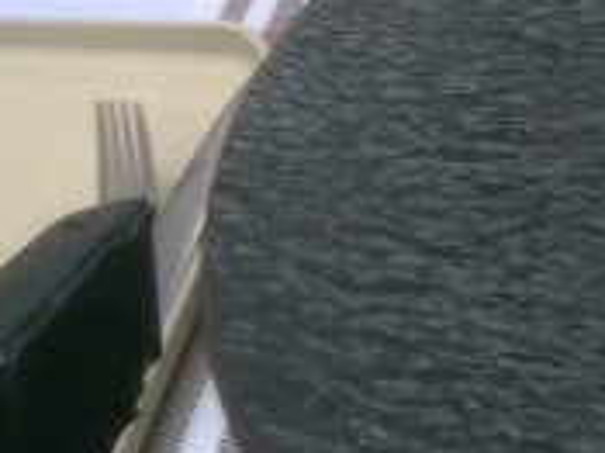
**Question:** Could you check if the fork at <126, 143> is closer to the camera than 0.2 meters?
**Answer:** No

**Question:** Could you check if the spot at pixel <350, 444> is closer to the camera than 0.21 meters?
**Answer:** Yes

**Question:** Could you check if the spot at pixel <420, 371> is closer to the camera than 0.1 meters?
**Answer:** No

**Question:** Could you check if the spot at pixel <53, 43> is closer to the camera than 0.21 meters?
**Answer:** No

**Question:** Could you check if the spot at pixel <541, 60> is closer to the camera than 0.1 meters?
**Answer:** No

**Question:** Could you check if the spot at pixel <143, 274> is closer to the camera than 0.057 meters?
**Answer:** No

